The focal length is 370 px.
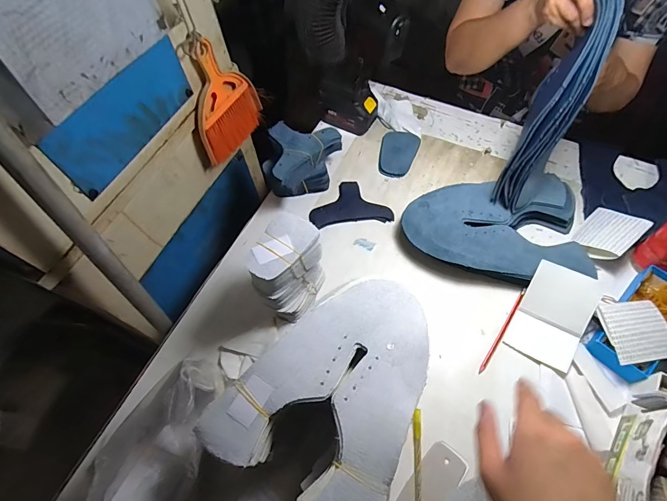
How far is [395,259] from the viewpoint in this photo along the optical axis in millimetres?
639

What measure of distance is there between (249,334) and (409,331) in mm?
275

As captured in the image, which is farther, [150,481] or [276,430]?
[276,430]

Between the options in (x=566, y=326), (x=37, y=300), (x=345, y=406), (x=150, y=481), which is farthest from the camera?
(x=37, y=300)

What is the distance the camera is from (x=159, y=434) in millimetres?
451

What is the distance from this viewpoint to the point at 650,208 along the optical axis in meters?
0.628

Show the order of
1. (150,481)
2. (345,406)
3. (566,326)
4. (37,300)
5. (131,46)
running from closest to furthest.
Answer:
(345,406) → (150,481) → (131,46) → (566,326) → (37,300)

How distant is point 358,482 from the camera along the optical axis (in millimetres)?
345

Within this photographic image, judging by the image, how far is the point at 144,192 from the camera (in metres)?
0.615

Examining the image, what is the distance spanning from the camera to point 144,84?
53.5cm

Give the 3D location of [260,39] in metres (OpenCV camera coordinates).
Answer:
(-0.245, -0.724, 1.314)

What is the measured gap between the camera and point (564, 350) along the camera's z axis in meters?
0.529

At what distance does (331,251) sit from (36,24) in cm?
44.3

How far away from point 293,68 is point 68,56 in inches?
46.53

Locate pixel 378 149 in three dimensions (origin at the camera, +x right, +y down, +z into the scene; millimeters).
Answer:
(97, -209, 770)

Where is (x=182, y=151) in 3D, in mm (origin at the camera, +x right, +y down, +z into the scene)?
(-258, -170, 663)

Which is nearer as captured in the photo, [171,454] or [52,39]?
[52,39]

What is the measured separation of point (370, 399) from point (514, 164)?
428 mm

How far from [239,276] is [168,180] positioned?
8.07 inches

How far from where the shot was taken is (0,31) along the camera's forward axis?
0.363 m

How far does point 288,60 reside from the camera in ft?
4.793

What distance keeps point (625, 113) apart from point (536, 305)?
164.2 cm
